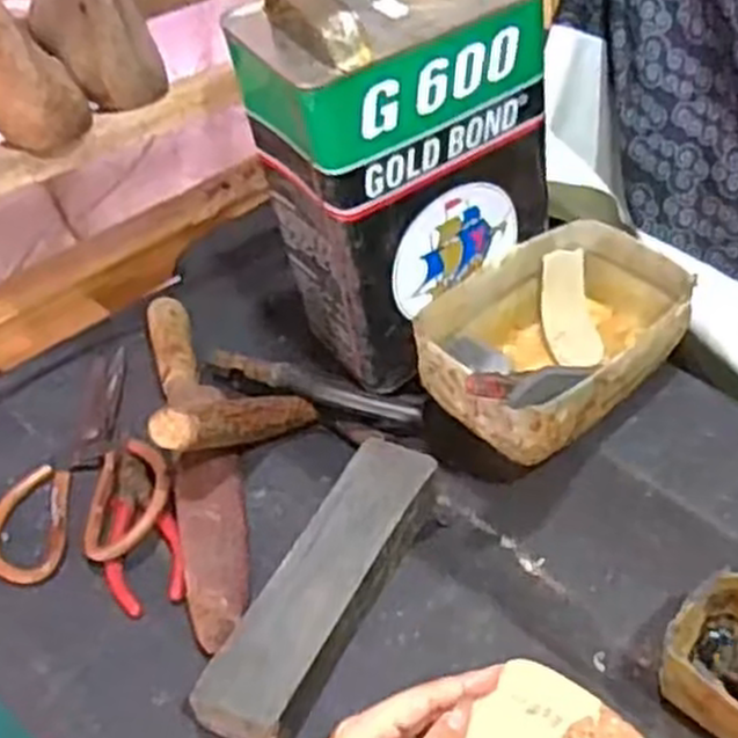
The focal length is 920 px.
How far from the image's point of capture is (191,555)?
56.1cm

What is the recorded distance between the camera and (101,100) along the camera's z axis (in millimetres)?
600

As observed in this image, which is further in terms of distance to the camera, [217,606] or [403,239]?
[403,239]

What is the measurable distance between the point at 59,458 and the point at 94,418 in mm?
35

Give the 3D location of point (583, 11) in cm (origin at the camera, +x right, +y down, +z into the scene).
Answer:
(17.2, -28.0, 74.0)

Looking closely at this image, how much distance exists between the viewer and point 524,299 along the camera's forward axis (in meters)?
0.67

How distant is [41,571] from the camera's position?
1.909 feet

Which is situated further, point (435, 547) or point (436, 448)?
point (436, 448)

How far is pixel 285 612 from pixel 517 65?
0.34m

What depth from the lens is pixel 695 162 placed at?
0.78m

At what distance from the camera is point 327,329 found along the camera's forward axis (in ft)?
2.21

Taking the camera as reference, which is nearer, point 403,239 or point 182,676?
point 182,676

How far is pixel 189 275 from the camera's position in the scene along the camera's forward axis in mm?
761

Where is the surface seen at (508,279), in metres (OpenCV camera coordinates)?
(0.100, -0.062, 0.654)

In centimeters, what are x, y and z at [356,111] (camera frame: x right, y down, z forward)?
(-0.4, -13.6, 51.9)

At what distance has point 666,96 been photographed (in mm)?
771

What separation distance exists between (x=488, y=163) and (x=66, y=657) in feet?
1.27

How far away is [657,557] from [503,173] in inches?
10.59

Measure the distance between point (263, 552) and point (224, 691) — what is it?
11.8 centimetres

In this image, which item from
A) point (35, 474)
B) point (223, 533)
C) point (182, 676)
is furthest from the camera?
point (35, 474)

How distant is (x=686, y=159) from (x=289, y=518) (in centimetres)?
46.2

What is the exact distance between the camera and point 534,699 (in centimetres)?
44.3

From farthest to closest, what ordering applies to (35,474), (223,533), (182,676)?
(35,474), (223,533), (182,676)
